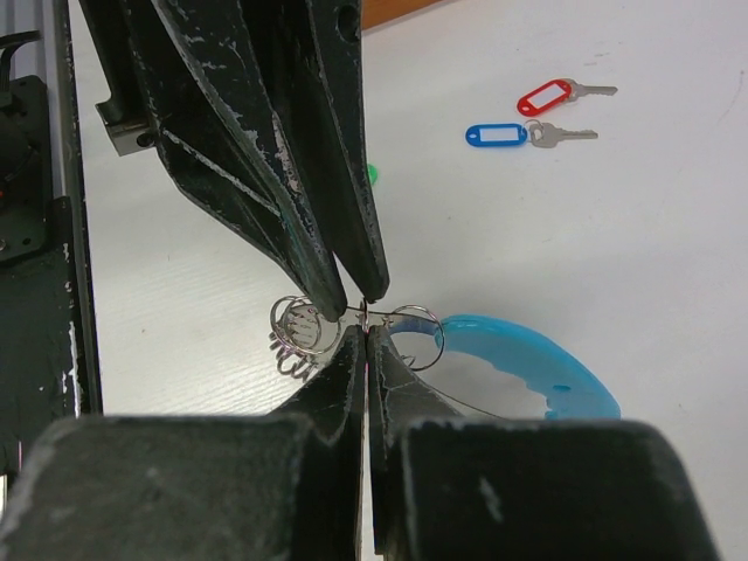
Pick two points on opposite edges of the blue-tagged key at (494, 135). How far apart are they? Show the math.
True size: about 4.8 cm
Endpoints: (465, 137), (527, 134)
Apparent size = sqrt((527 - 465)^2 + (137 - 134)^2) = 62 px
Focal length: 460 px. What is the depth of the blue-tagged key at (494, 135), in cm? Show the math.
Distance = focal length * true size / apparent size = 460 * 4.8 / 62 = 35.6 cm
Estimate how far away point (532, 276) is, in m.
0.314
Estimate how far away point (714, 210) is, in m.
0.325
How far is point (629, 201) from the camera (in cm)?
33.3
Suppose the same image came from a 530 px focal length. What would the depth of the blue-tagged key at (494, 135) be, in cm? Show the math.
Distance = focal length * true size / apparent size = 530 * 4.8 / 62 = 41.0 cm
